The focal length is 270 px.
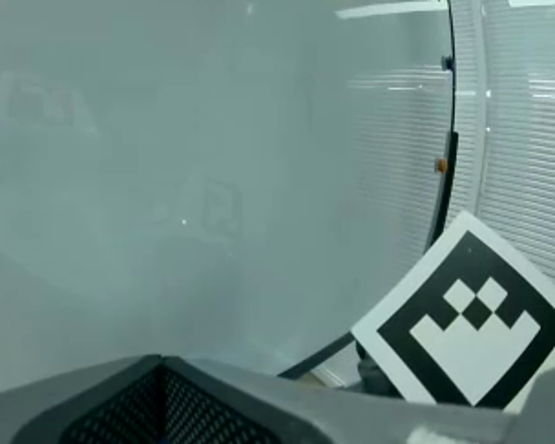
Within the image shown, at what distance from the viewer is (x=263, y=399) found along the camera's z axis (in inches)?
2.94

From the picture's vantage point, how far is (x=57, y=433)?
1.55 inches

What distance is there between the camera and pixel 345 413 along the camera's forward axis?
0.233ft

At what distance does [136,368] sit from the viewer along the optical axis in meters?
0.082

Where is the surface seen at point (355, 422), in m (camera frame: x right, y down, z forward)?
(0.024, 0.050, 0.067)

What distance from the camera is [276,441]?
58 millimetres

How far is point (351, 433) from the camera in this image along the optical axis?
0.062 metres

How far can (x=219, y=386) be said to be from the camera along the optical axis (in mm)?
79

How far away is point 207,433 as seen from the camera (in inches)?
2.94

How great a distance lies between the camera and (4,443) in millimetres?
29
